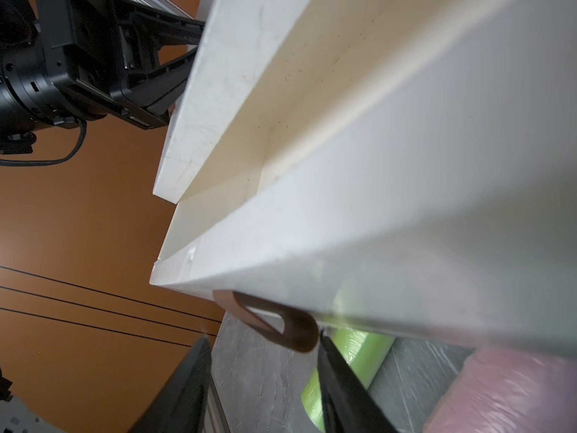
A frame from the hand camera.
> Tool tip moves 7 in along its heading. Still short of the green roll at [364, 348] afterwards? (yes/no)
no
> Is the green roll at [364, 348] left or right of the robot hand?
right
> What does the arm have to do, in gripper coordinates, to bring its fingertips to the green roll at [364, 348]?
right by 3.6 in; down by 4.5 in; forward by 3.3 in
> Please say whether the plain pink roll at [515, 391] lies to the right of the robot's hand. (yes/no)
yes
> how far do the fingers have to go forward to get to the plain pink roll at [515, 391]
0.6 in
